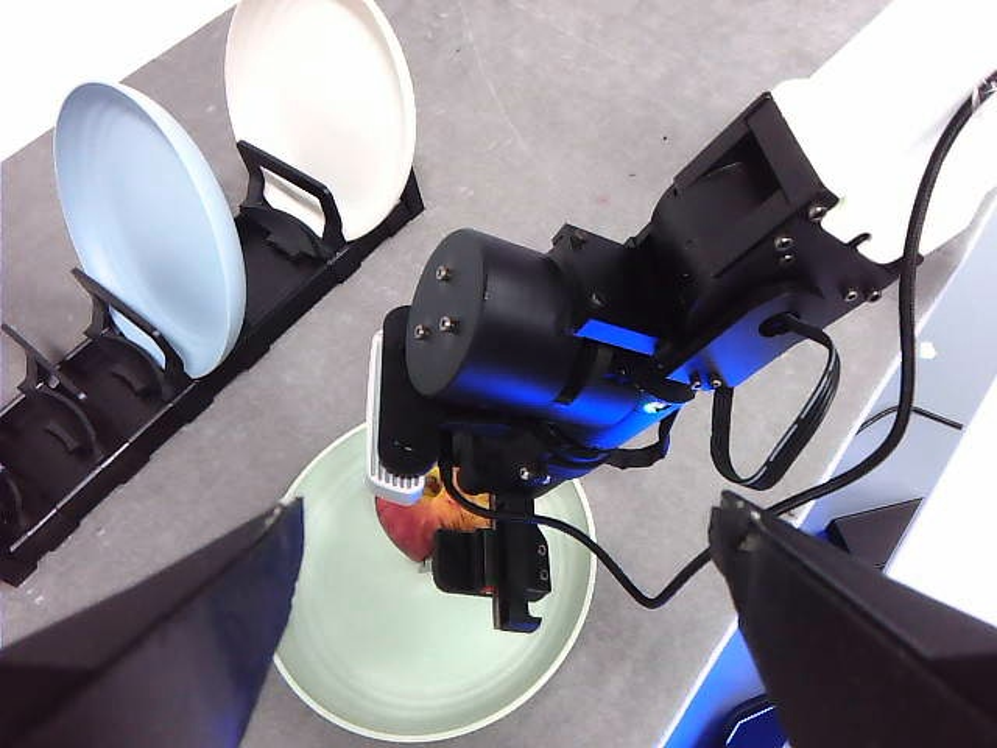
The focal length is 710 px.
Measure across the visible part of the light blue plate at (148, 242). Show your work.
True size: about 19.4 cm
Opposite edges: (96, 81), (206, 374)
Size in pixels = sqrt((206 - 96)^2 + (374 - 81)^2) = 313 px
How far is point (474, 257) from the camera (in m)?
0.225
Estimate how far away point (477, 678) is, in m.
0.398
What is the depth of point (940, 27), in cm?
18.9
